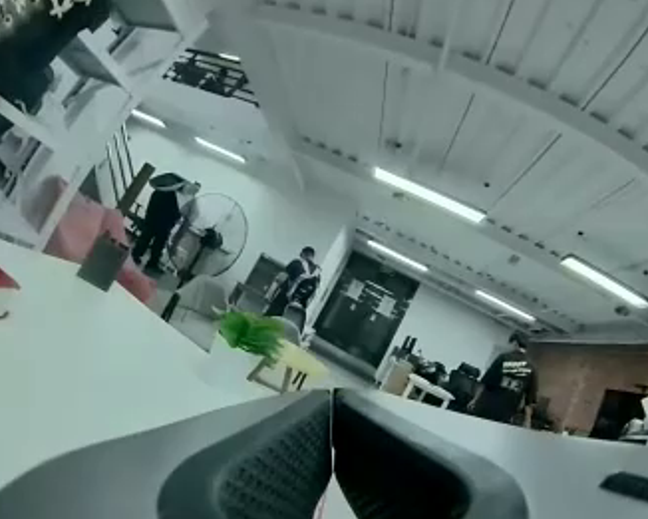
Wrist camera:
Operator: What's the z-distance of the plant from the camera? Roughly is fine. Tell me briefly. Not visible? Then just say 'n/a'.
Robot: Its depth is about 0.6 metres.
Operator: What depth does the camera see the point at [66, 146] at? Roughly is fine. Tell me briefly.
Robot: Close to 1.1 metres.
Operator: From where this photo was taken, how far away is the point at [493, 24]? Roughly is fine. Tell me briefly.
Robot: The camera is 1.4 metres from the point at [493, 24].
